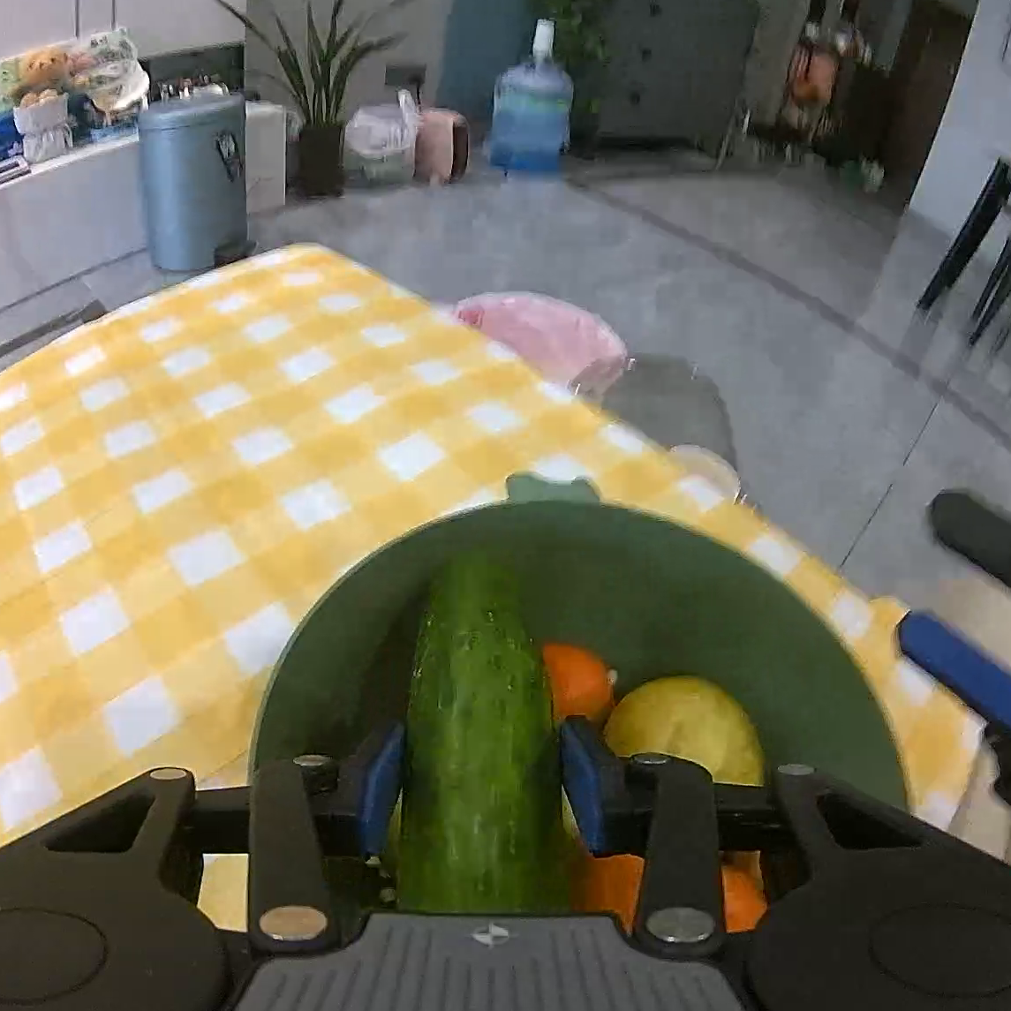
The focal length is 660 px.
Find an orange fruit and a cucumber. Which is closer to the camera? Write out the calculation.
Orange fruit: pixel (576, 680), depth ~ 21.2 cm
Cucumber: pixel (479, 737), depth ~ 12.7 cm
Compare the depths: 12.7 < 21.2
Closer: cucumber
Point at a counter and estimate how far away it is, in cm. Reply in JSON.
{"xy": [134, 481], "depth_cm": 29.9}
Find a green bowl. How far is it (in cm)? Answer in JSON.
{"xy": [708, 587], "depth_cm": 20.8}
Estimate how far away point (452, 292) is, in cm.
136.8
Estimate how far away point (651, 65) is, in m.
2.102
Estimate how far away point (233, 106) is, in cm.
108.6
